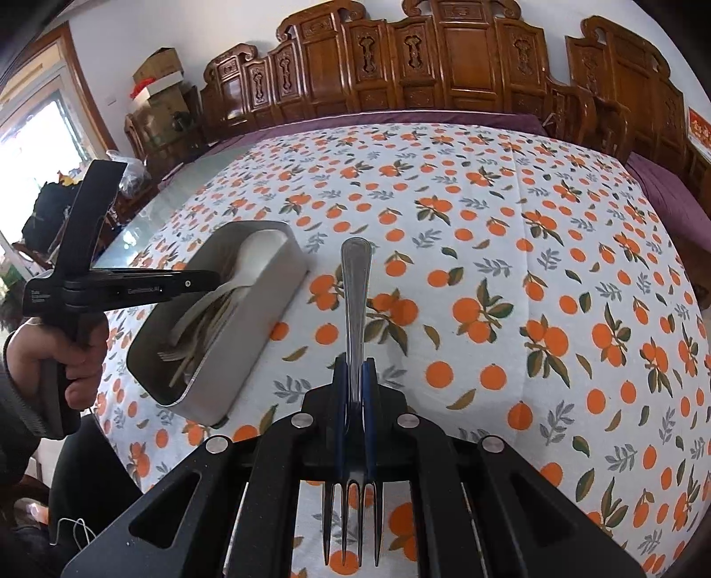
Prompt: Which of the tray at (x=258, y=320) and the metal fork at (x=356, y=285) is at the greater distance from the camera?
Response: The tray

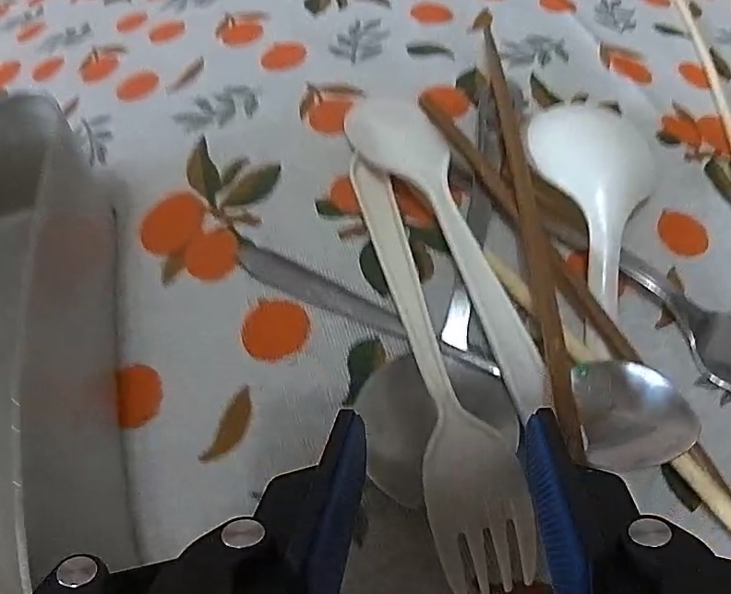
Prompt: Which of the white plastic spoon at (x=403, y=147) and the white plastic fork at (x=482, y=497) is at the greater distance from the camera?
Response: The white plastic spoon

